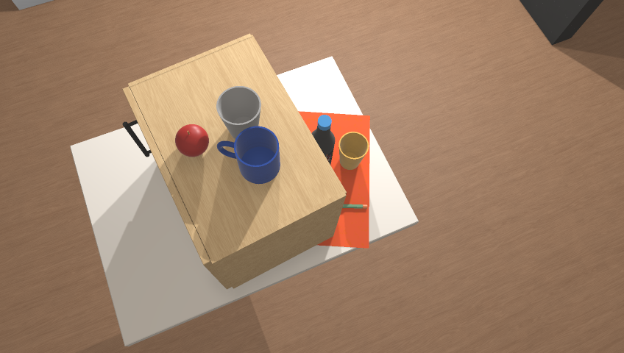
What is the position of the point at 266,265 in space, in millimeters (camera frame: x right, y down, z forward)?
(-101, 199, 1059)

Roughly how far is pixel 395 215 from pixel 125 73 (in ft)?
4.951

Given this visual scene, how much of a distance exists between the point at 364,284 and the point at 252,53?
1.121 meters

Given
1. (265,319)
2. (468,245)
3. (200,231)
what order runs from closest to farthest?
1. (200,231)
2. (265,319)
3. (468,245)

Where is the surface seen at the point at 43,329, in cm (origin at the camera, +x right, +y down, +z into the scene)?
(-97.6, 55.7, 171.5)

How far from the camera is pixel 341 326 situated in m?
1.755

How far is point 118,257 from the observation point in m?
1.123

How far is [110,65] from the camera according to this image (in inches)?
83.83

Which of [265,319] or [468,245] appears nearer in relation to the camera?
[265,319]

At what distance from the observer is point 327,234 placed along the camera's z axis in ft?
3.643

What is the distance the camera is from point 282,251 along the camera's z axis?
3.358 feet

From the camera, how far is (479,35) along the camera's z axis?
2261 mm

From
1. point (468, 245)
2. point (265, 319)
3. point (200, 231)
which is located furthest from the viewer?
point (468, 245)

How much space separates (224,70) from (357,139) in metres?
0.384

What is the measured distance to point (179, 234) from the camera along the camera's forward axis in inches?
45.21

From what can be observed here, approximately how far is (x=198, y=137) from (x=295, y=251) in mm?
384

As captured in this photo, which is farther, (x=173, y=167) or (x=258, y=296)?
(x=258, y=296)

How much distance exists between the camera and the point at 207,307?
3.573 ft

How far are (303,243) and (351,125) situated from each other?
0.380 m

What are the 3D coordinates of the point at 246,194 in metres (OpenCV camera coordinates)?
(-0.121, 0.033, 0.865)

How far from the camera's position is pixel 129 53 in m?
2.155

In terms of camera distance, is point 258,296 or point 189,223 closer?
point 189,223

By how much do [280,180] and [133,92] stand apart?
13.65 inches
